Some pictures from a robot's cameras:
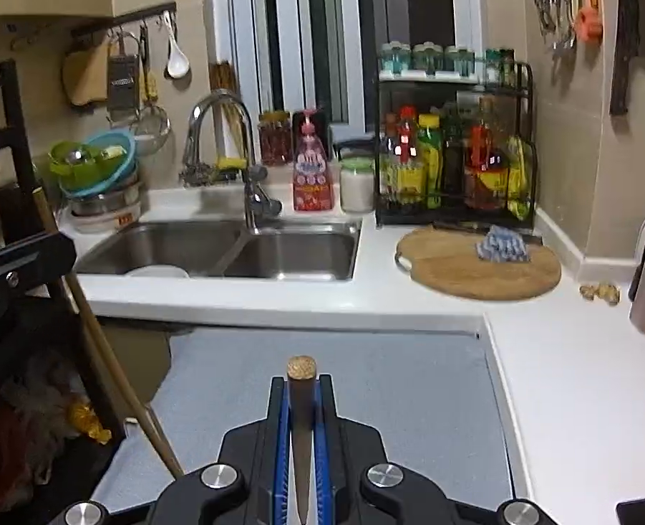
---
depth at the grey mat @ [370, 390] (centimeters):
61.3
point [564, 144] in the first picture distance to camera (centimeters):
81.9
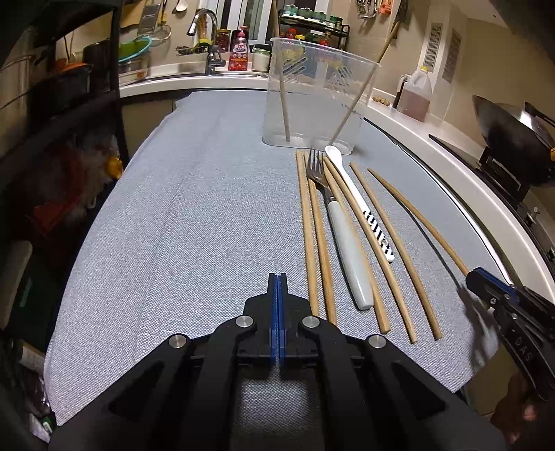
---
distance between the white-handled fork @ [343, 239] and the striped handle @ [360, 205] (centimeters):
6.7
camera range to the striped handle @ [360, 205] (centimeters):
20.4
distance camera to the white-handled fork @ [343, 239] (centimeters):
15.6
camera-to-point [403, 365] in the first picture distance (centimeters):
65.5
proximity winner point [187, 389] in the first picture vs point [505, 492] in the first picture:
point [505, 492] in the first picture
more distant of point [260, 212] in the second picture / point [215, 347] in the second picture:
point [260, 212] in the second picture
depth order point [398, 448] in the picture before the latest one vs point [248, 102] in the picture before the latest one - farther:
point [248, 102] in the picture before the latest one
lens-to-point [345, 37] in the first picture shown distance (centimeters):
116.1
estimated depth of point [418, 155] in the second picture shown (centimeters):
34.7
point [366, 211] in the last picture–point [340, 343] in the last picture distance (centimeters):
15.7
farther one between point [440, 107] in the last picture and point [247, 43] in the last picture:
point [247, 43] in the last picture
